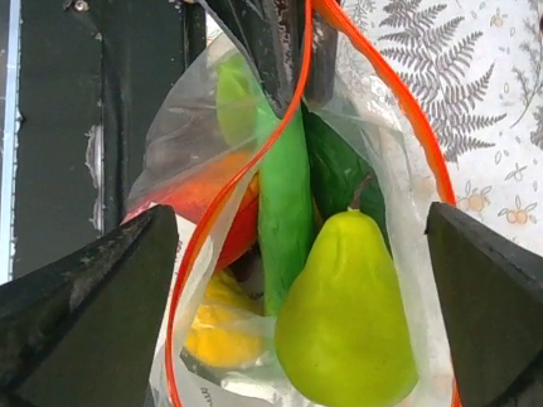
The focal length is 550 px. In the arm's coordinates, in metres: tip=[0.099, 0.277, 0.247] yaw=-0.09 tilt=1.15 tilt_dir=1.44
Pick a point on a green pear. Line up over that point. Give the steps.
Green pear: pixel (344, 352)
Where the gripper would land: (282, 252)
Offset right in the picture ~ 0.026 m
Offset up in the picture ~ -0.044 m
Picture right, in the arm's axes = (cos(yaw), sin(yaw)) = (cos(-0.09), sin(-0.09)) = (0.996, -0.090)
Picture up, in the arm's axes = (-sin(yaw), cos(yaw)) = (0.090, 0.996)
Move = offset right * picture right + offset up * picture up = 0.026 * (0.996, -0.090) + (-0.044) * (0.090, 0.996) = (0.022, -0.046) m
Target = tip + move = (0.099, 0.277) + (0.022, -0.046) = (0.121, 0.231) m
Length of the move = sqrt(0.022**2 + (-0.046)**2) = 0.051 m
Lined up before the move (within 0.02 m)? 0.051 >= 0.02, so no
